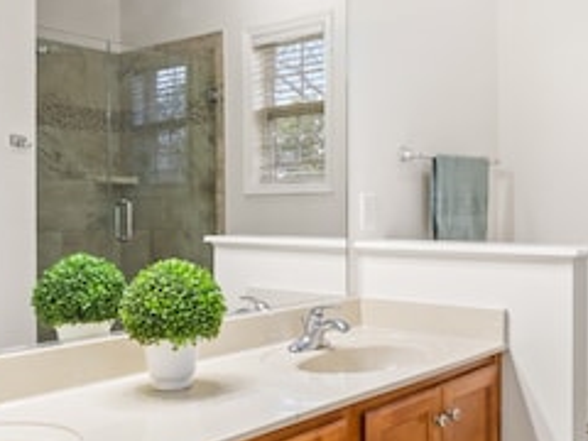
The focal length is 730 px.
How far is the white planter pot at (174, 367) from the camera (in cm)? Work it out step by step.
Edges: (144, 357), (197, 357)
Physical span: about 11.9 cm
Apparent span = 197 - 144 = 53 px
Distance = focal length * physical span / apparent span = 730 * 11.9 / 53 = 163.9 cm
